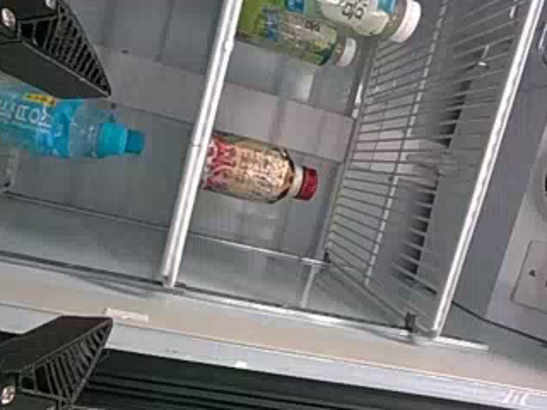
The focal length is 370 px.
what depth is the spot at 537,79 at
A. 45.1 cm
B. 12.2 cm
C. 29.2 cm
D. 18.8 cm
A
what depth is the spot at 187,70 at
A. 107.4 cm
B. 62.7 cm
B
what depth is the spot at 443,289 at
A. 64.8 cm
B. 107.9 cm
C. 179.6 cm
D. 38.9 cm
D
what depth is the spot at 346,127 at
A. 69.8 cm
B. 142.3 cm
A
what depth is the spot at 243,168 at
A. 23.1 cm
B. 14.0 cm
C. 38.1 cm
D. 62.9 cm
C
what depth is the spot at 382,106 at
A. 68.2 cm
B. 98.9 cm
A
